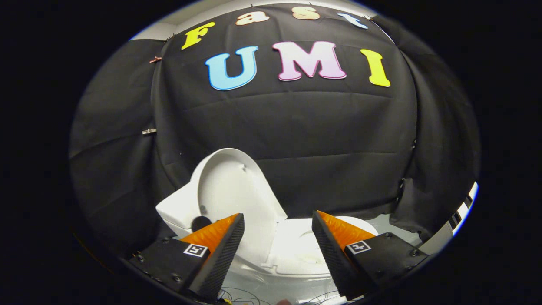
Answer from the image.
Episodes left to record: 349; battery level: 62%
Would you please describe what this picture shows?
A fisheye view shows two black and orange gripper fingers in front of a white toilet-like object with a raised lid, with colourful letters on a black curtain behind it.
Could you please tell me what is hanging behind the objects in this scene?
A black cloth hangs as a backdrop, with colourful letters on it.
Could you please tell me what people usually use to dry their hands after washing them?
A towel
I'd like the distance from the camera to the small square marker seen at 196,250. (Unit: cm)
6.2 cm.
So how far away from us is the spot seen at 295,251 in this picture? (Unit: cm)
38.1 cm.
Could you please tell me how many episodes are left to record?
349 episodes
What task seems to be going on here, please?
The gripper seems to be working at a white toilet with its lid raised.
